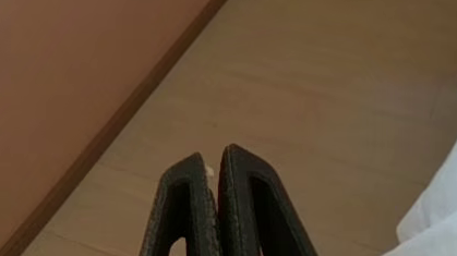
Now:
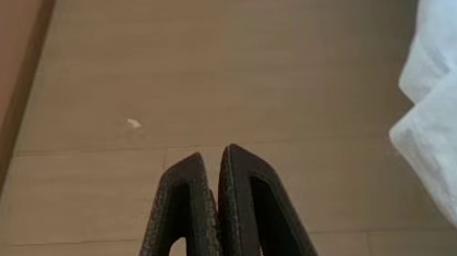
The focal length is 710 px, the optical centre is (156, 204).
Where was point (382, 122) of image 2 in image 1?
hidden
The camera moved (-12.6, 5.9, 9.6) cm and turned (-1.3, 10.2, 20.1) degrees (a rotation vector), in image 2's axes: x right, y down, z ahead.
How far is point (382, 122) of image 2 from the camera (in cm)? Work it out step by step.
Same point in image 1: hidden, so can't triangulate
Depth by eye ≈ 114.6 cm
